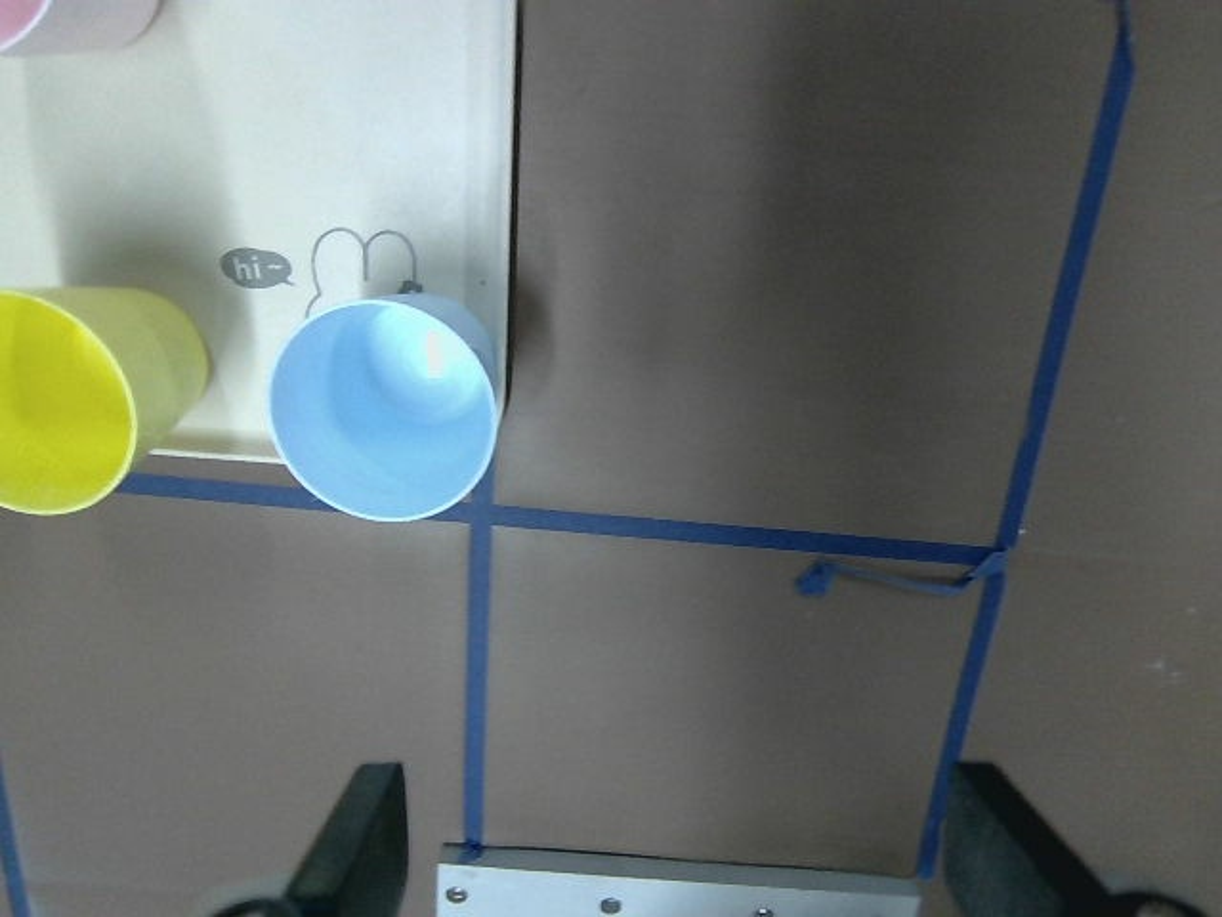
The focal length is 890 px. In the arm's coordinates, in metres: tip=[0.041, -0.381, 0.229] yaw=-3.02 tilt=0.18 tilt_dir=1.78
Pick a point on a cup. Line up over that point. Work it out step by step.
Cup: at (86, 402)
Where the gripper would land: (637, 436)
Offset right in the picture ≈ -0.218 m
Offset up in the picture ≈ 0.029 m
Picture right, in the arm's axes = (cos(yaw), sin(yaw)) = (cos(-3.02), sin(-3.02)) = (-0.993, -0.121)
Picture up, in the arm's axes = (-sin(yaw), cos(yaw)) = (0.121, -0.993)
Move = offset right × picture right + offset up × picture up = -0.218 × (-0.993, -0.121) + 0.029 × (0.121, -0.993) = (0.220, -0.002) m
Goal = tip + move = (0.041, -0.381) + (0.220, -0.002) = (0.261, -0.383) m
Length of the move = √(0.220² + (-0.002)²) = 0.220 m
Lined up already (within 0.02 m)? 0.220 ≥ 0.02, so no
